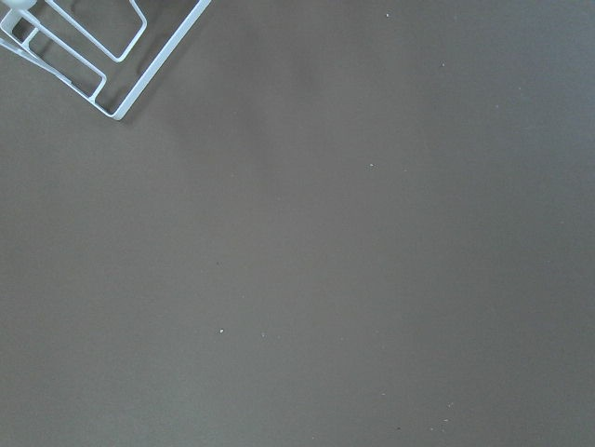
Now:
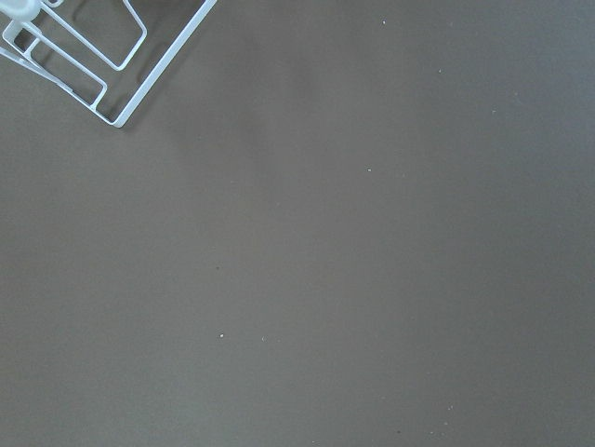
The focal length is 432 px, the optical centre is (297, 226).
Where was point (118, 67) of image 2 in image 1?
[118, 59]
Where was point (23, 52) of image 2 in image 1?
[21, 43]
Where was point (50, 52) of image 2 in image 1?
[49, 43]
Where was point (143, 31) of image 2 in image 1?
[143, 22]
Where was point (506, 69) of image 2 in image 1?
[510, 63]
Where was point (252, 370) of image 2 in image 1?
[251, 365]
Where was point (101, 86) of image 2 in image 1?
[101, 77]
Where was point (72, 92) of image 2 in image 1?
[70, 84]
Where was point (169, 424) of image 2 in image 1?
[168, 419]
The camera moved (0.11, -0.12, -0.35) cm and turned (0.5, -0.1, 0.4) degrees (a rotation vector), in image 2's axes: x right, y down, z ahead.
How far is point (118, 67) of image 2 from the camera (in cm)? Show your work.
Same point in image 1: (118, 59)
Lens distortion: small
Without the rotation = (118, 59) rotated by (-0.5, 0.1, -0.4) degrees = (118, 65)
Parallax in y = 65 - 67 = -2 px, too small to triangulate
Depth ≈ 39.0 cm
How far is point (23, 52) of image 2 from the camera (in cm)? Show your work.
Same point in image 1: (21, 43)
Lens distortion: small
Without the rotation = (21, 43) rotated by (-0.5, 0.1, -0.4) degrees = (22, 50)
Parallax in y = 50 - 52 = -2 px, too small to triangulate
Depth ≈ 39.4 cm
